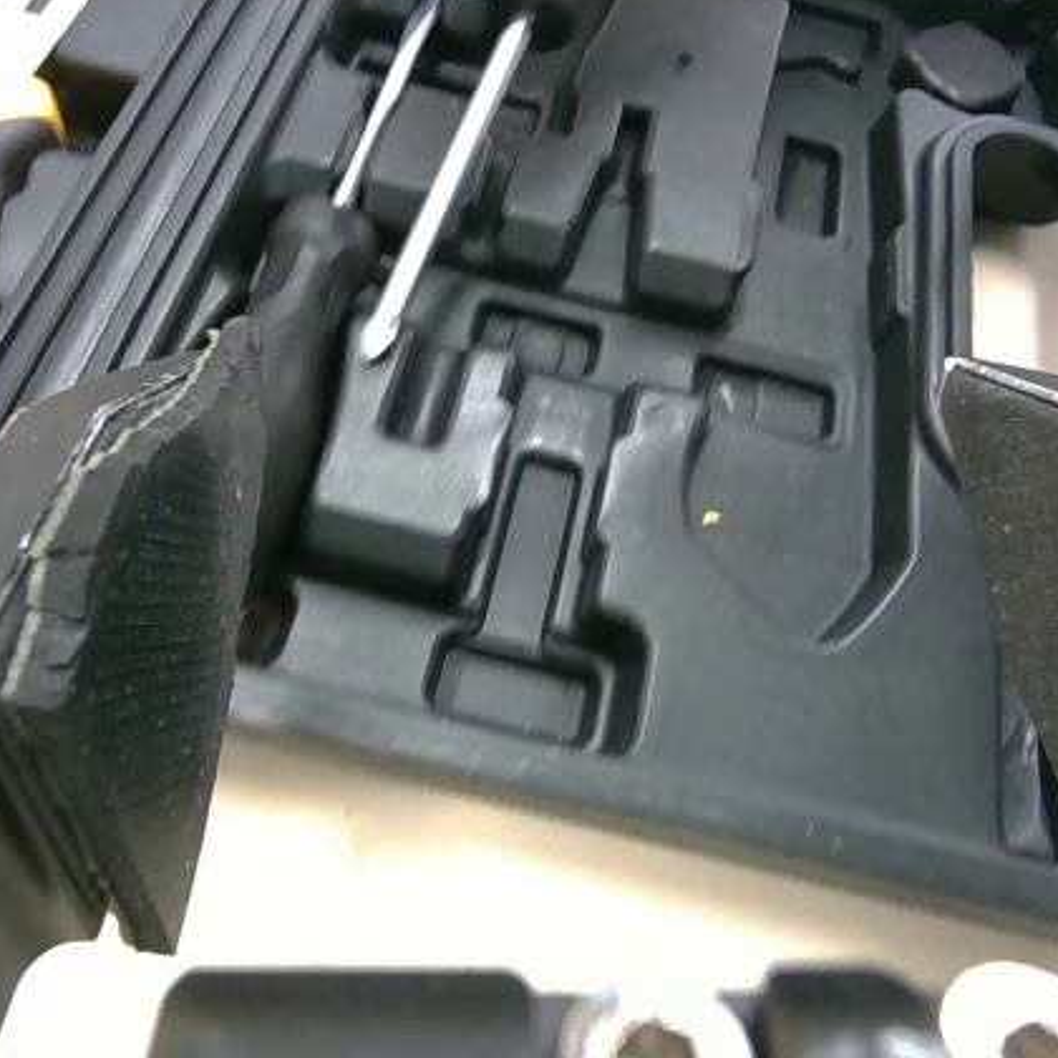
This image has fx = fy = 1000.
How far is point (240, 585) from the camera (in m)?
0.09
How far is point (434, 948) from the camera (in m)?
0.14
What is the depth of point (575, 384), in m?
0.19
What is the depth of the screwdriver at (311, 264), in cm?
19.4
